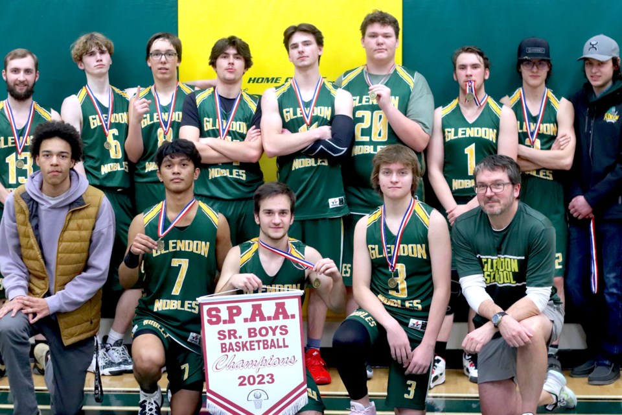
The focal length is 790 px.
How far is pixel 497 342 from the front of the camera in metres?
4.31

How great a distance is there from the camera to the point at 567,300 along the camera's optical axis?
18.8ft

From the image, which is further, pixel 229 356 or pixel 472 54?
pixel 472 54

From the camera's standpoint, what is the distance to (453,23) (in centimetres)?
600

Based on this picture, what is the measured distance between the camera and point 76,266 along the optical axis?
473 centimetres

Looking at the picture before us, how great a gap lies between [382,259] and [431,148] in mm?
1317

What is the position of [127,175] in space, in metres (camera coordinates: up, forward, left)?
(0.24, 5.85, 1.35)

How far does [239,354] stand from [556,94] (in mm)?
3226

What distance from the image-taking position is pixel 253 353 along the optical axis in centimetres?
419

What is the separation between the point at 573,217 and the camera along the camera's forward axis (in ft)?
18.5

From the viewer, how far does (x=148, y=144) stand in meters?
5.79

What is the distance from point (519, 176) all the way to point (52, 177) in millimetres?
2678

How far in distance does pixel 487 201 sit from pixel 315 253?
103 centimetres

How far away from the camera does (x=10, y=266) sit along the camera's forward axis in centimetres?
468

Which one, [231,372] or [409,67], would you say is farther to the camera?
[409,67]

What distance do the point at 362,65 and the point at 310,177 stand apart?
1081 mm

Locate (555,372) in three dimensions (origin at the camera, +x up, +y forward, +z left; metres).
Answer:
(-1.06, 5.11, -1.57)

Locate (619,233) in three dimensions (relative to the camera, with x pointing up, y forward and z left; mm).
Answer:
(-177, 5512, -2136)

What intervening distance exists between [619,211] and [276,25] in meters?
2.84

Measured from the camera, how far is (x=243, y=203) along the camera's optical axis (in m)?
5.54
